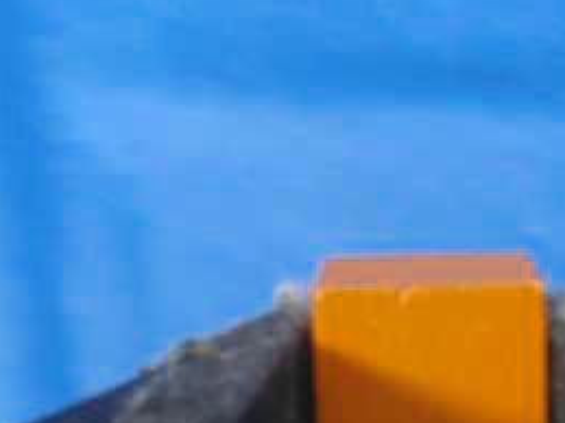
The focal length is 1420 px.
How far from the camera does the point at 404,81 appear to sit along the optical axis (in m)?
0.30

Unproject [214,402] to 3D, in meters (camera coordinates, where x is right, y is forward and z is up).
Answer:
(-0.006, 0.119, -0.016)

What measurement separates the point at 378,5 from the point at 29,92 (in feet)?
0.25

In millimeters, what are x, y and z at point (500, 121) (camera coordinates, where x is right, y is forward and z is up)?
(47, 303, 20)

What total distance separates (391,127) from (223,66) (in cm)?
3.8

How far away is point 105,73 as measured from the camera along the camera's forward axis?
307 millimetres

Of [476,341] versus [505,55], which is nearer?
[476,341]

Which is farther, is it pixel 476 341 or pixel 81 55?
pixel 81 55

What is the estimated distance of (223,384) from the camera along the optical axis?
4.86 inches

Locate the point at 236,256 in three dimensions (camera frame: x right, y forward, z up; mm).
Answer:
(-10, 312, -10)

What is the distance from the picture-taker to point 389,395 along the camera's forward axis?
0.457 feet

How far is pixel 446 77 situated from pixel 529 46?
19 mm

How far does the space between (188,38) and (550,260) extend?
0.300ft

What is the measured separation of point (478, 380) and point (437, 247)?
171mm

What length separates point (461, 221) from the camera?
1.009 feet

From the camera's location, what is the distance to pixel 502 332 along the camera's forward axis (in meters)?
0.14

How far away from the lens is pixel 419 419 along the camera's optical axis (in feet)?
0.46

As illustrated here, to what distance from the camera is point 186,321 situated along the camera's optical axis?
0.32m

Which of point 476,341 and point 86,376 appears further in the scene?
point 86,376

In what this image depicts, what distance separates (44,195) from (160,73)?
0.04 metres

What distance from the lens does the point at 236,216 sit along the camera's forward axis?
311 millimetres
